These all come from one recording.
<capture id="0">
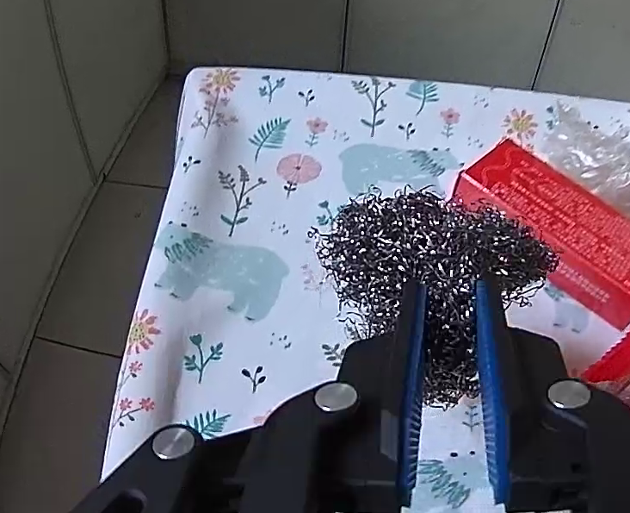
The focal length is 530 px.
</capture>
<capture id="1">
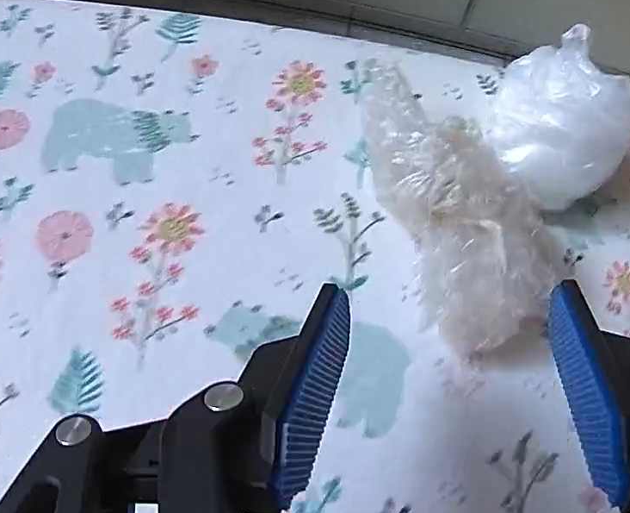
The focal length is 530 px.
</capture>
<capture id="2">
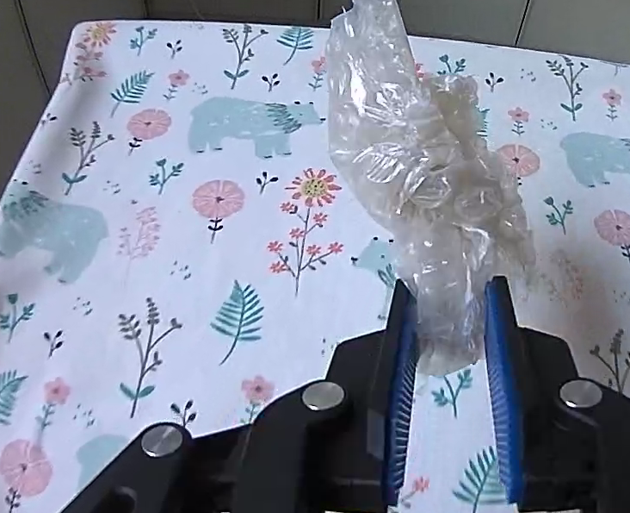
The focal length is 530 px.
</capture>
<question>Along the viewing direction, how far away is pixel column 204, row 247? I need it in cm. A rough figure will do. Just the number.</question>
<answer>21</answer>
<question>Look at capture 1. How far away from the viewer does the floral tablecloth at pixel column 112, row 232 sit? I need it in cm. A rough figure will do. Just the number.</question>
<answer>18</answer>
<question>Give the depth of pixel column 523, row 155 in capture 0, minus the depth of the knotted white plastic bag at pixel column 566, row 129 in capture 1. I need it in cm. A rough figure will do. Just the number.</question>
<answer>7</answer>
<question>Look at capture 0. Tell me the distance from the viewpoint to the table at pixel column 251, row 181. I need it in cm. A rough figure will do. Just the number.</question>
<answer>27</answer>
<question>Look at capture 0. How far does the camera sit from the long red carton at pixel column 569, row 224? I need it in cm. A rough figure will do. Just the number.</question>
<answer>22</answer>
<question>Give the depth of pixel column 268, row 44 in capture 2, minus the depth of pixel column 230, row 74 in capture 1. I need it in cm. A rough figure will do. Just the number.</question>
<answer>5</answer>
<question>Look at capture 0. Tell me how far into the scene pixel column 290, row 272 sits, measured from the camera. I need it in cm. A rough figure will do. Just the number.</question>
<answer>23</answer>
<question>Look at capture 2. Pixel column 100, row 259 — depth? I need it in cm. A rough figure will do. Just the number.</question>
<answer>21</answer>
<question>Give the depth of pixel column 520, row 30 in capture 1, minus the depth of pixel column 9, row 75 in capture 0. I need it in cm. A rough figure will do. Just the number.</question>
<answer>34</answer>
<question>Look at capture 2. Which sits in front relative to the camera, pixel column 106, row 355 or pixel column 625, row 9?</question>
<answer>pixel column 106, row 355</answer>
